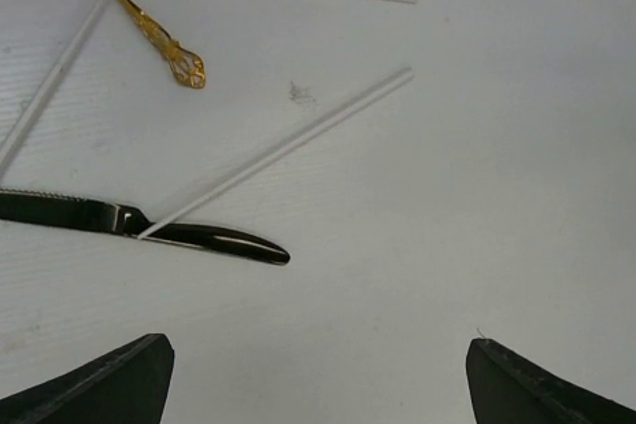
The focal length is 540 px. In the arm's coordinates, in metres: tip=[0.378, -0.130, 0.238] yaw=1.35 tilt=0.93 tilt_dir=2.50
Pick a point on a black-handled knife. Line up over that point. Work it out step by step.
Black-handled knife: pixel (73, 209)
Going straight down, the gripper lands at: (169, 293)
Gap right in the image: about -0.054 m
Gap up in the image: about 0.050 m
Image right, in the arm's axes = (cos(yaw), sin(yaw)) = (cos(1.35), sin(1.35)) = (0.219, 0.976)
Image up, in the arm's axes = (-sin(yaw), cos(yaw)) = (-0.976, 0.219)
Move = gap right * image right + gap up * image up = -0.054 * (0.219, 0.976) + 0.050 * (-0.976, 0.219) = (-0.061, -0.042) m
Target = tip + move = (0.378, -0.130) + (-0.061, -0.042) = (0.317, -0.172) m
Distance to move = sqrt((-0.061)^2 + (-0.042)^2) = 0.074 m
Already lined up (within 0.02 m)? 0.074 >= 0.02, so no
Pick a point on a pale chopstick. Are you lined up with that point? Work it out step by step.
Pale chopstick: pixel (277, 150)
Going straight down, the gripper lands at: (169, 293)
Gap right in the image: about 0.071 m
Gap up in the image: about 0.095 m
Image right, in the arm's axes = (cos(yaw), sin(yaw)) = (cos(1.35), sin(1.35)) = (0.219, 0.976)
Image up, in the arm's axes = (-sin(yaw), cos(yaw)) = (-0.976, 0.219)
Move = gap right * image right + gap up * image up = 0.071 * (0.219, 0.976) + 0.095 * (-0.976, 0.219) = (-0.077, 0.090) m
Target = tip + move = (0.378, -0.130) + (-0.077, 0.090) = (0.301, -0.040) m
Distance to move = sqrt((-0.077)^2 + 0.090^2) = 0.118 m
Lined up (within 0.02 m)? 0.118 >= 0.02, so no
